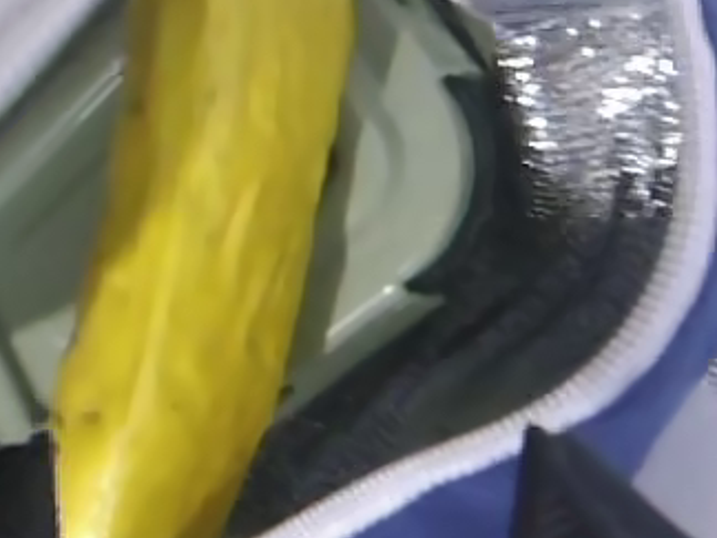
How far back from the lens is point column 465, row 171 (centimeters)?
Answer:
20.1 cm
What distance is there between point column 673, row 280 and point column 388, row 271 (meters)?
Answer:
0.069 m
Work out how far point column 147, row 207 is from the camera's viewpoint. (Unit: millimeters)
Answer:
180 mm
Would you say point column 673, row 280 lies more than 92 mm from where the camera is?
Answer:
yep
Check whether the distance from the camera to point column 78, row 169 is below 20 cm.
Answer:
nope
